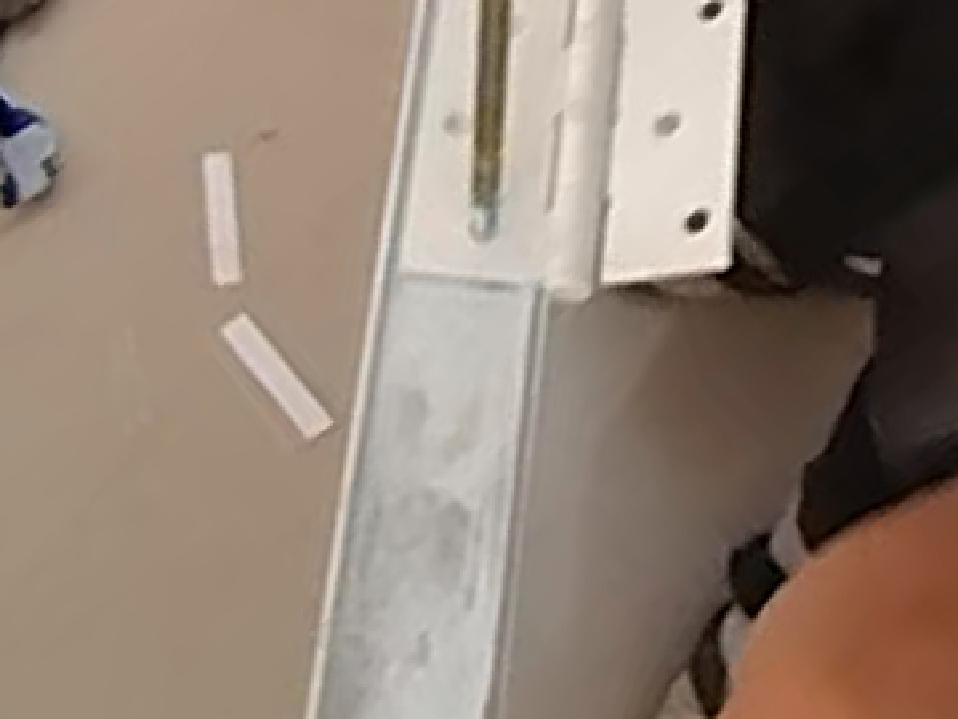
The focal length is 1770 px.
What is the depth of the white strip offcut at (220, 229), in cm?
126.1
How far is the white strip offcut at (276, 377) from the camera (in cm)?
121.1
